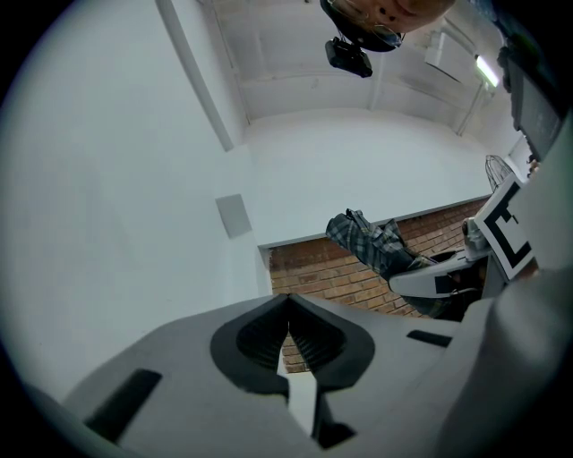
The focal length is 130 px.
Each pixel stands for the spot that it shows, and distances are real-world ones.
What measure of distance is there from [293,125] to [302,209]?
111.0cm

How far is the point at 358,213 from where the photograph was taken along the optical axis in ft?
0.691

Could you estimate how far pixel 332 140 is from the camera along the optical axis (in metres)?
1.073

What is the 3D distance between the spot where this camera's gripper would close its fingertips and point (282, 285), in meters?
0.760

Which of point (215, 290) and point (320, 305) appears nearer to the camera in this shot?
point (320, 305)

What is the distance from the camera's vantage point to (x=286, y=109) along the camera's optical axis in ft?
4.683

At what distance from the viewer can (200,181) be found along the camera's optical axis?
1.857 ft

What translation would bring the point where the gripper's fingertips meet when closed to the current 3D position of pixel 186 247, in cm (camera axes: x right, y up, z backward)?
(-36.4, -1.2, -30.5)

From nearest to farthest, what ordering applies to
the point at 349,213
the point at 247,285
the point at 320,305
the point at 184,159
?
the point at 320,305, the point at 349,213, the point at 184,159, the point at 247,285

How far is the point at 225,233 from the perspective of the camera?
722 millimetres

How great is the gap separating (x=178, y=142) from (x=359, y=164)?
1.150 meters

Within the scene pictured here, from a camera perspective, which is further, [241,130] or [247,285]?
[241,130]

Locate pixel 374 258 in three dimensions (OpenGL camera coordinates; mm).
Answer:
(122, -40, -165)

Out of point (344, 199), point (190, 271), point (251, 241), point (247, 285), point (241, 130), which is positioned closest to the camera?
point (190, 271)

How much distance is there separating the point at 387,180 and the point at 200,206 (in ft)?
3.957

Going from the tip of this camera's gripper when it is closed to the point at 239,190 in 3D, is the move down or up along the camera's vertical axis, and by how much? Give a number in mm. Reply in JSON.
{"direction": "up", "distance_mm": 253}

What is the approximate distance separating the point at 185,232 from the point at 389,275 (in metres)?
0.574

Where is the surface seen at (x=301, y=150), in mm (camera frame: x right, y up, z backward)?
(124, 669, -1049)

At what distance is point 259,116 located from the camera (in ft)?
4.820

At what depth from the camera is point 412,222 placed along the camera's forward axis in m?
0.840

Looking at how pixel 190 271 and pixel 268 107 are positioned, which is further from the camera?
pixel 268 107

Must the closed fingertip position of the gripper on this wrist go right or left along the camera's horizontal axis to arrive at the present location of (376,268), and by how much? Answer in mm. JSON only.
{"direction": "right", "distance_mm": 117}

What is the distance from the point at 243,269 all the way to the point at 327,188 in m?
0.722

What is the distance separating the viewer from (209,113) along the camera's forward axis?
621mm

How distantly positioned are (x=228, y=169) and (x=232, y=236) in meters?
0.419

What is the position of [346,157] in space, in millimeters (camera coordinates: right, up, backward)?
(480, 578, -965)

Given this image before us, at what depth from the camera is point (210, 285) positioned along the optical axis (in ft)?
1.622
